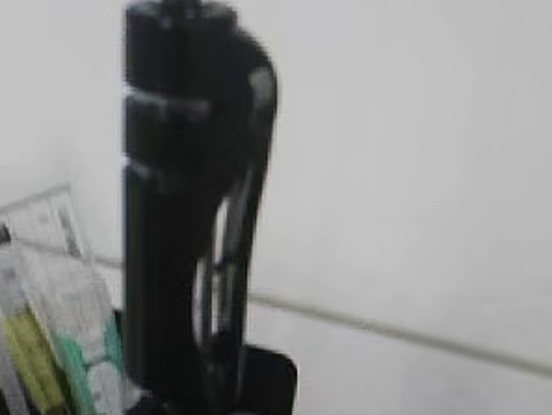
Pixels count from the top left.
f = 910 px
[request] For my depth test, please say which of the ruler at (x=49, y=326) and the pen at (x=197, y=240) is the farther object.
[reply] The ruler
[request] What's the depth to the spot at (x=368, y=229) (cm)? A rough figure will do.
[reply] 37 centimeters
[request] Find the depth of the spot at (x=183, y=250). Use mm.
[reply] 96 millimeters
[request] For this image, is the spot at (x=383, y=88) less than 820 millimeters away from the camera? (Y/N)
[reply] Y
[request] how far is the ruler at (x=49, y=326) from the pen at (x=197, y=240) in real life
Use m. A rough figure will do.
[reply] 0.12 meters
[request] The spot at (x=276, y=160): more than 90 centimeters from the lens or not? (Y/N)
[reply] N
